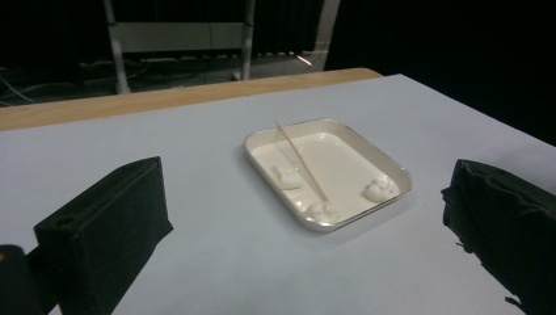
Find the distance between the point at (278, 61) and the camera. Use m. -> 2.321 m
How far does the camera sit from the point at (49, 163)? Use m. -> 0.267 m
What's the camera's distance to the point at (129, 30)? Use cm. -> 143.7 cm
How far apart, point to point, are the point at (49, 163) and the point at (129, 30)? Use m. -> 1.442 m
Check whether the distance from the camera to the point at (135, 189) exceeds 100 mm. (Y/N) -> N
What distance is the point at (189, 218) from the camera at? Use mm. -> 242 mm
